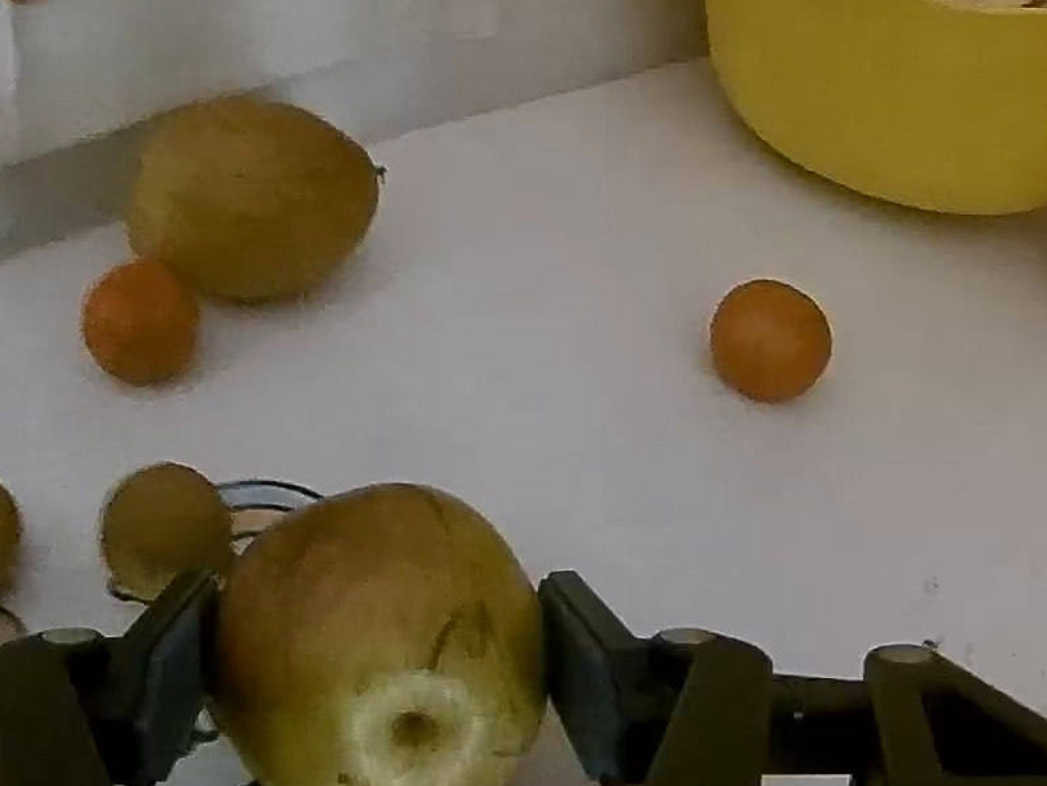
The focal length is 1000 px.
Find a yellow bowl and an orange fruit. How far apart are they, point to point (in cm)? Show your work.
Yellow bowl: pixel (897, 95), depth ≈ 27.3 cm
Orange fruit: pixel (141, 311), depth ≈ 23.4 cm
Offset across the image ≈ 23.0 cm
Depth offset = 27.3 − 23.4 = 3.9 cm
Total distance = √(offset across the image² + depth offset²) = √(23.0² + 3.9²) = 23.3 cm
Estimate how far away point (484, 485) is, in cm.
22.3
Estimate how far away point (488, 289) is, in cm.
28.2
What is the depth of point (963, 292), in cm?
29.0
